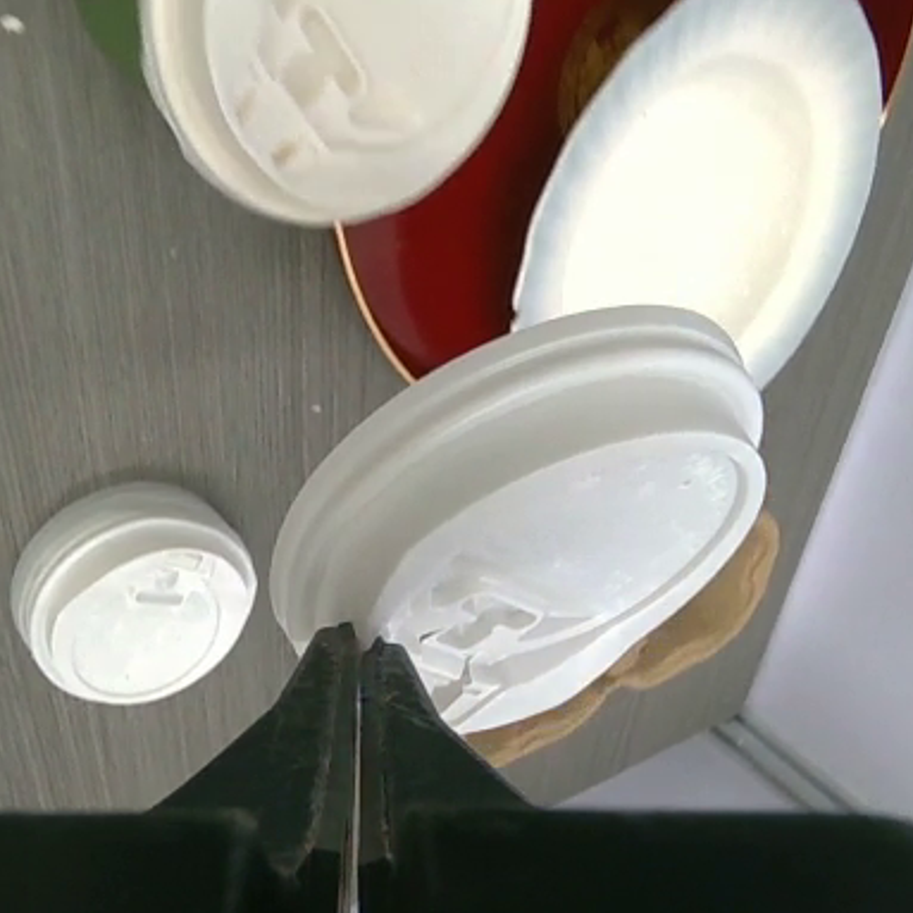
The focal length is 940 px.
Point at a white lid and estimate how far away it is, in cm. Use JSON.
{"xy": [544, 497], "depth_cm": 13.2}
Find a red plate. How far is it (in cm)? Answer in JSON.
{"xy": [432, 265], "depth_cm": 36.9}
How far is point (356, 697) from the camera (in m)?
0.11
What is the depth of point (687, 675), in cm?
69.9
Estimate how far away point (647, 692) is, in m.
0.68
